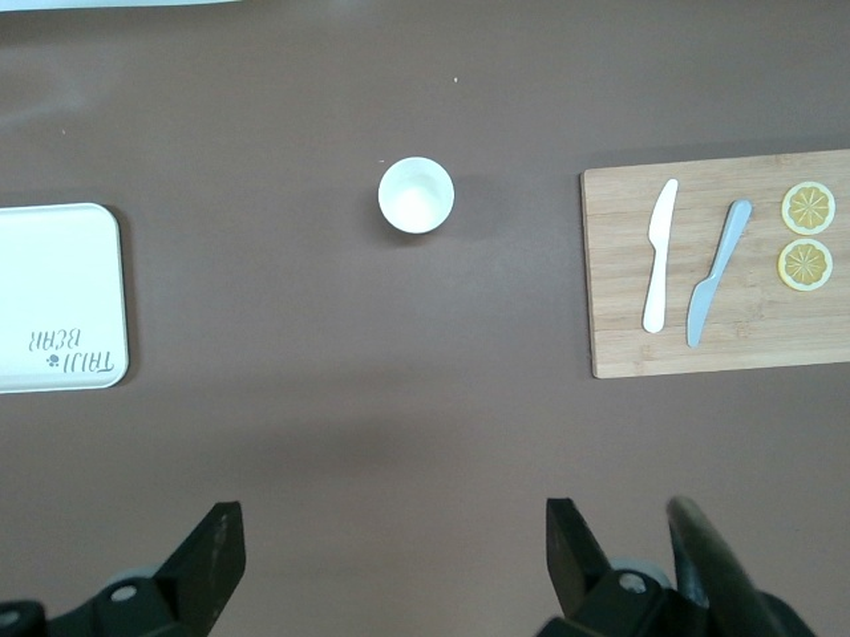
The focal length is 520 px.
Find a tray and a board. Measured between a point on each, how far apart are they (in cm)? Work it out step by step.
Tray: pixel (60, 299), depth ≈ 61.5 cm
Board: pixel (620, 285), depth ≈ 58.8 cm
Offset in the image plane ≈ 66.5 cm
Depth offset = 61.5 - 58.8 = 2.7 cm
Distance = sqrt(offset in the image plane^2 + depth offset^2) = sqrt(66.5^2 + 2.7^2) = 66.6 cm
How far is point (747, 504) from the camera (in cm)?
60.5
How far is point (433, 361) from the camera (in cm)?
61.0
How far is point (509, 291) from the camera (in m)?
0.604
